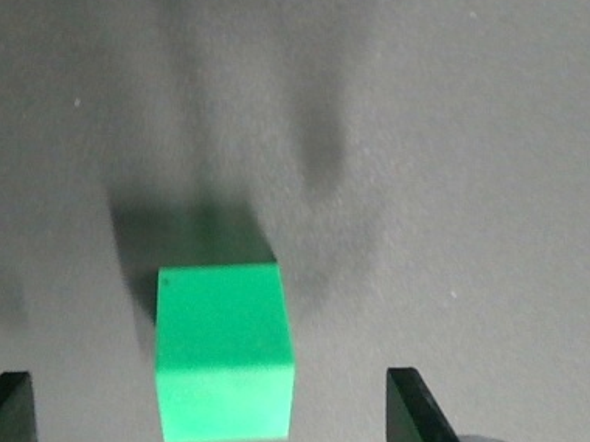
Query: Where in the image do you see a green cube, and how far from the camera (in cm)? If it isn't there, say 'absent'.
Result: (x=222, y=351), 15.1cm
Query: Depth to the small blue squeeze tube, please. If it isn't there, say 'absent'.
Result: absent
